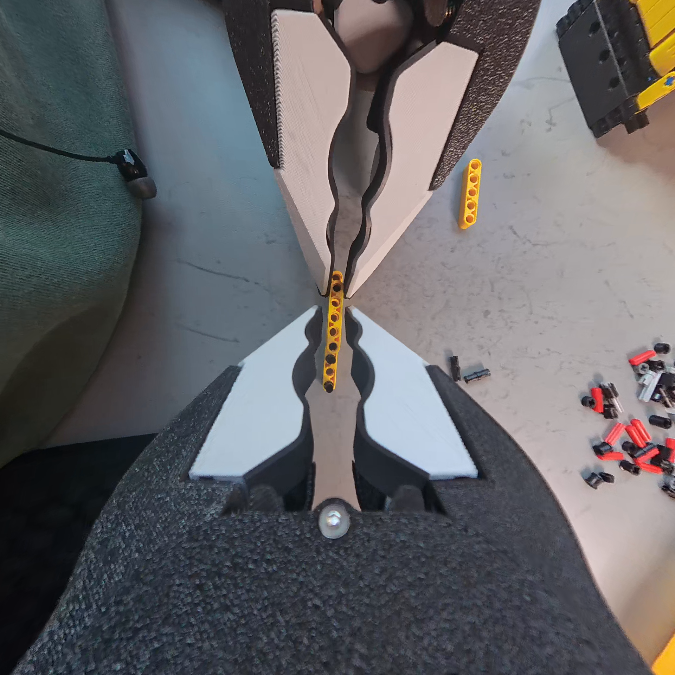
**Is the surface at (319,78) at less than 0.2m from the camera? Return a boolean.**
true

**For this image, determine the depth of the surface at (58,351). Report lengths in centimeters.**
about 13.1cm

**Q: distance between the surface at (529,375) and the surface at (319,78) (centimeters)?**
about 19.7cm

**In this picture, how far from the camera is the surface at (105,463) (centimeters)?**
about 15.0cm

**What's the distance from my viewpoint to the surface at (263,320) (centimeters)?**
about 17.2cm

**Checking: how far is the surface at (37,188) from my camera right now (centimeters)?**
about 10.4cm

